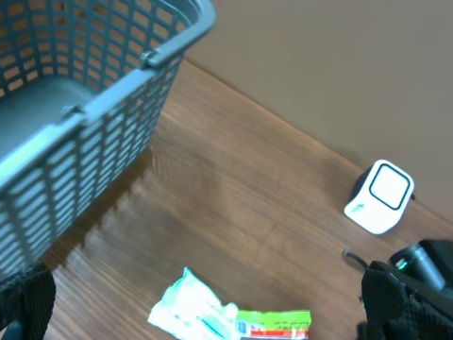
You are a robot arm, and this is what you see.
lateral and vertical gripper move to the green packet:
right: 6.9 cm / down: 30.7 cm
approach-axis distance from the gripper tips to the green packet:
21.5 cm
